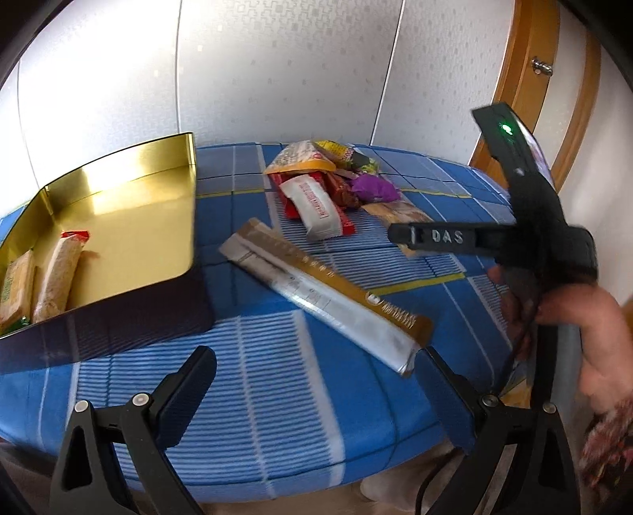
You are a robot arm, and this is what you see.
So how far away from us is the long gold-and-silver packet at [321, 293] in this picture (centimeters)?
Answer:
16.6 centimeters.
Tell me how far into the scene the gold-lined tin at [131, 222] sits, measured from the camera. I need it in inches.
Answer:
7.8 inches.
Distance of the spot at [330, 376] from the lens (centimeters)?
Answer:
13.5 centimeters.
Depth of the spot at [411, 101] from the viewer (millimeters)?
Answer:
400 millimeters.
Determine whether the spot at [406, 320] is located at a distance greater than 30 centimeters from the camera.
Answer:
No.
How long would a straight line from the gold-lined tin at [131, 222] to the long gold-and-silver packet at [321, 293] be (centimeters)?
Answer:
21.4 centimeters.
